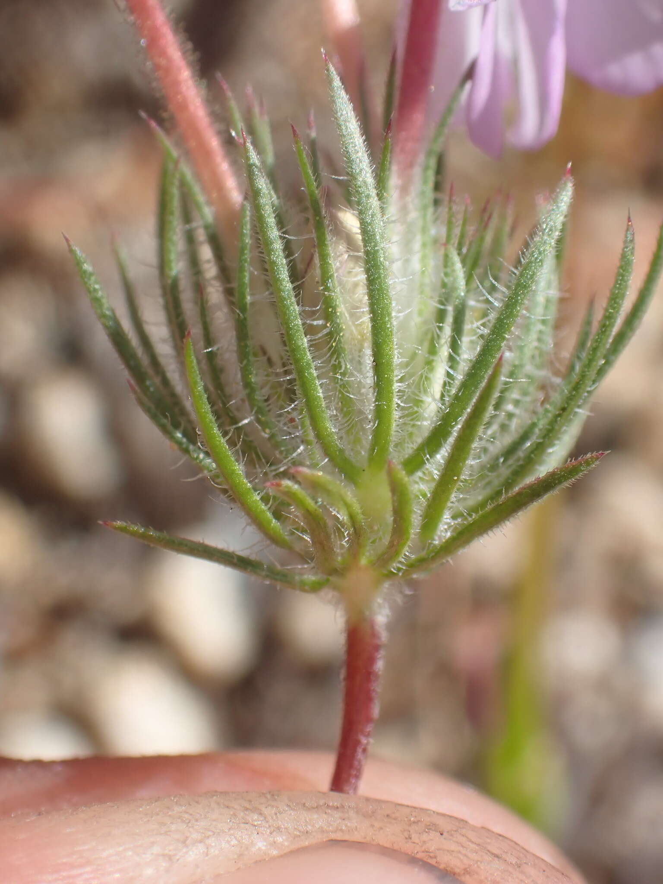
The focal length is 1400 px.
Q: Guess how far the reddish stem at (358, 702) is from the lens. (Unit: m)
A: 0.036 m
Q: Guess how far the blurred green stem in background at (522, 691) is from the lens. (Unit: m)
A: 0.065 m
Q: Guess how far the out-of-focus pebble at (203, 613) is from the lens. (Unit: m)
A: 0.076 m
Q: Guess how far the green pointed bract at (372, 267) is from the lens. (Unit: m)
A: 0.033 m
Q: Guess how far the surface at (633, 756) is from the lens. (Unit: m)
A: 0.078 m
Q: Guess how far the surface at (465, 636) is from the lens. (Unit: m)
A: 0.077 m
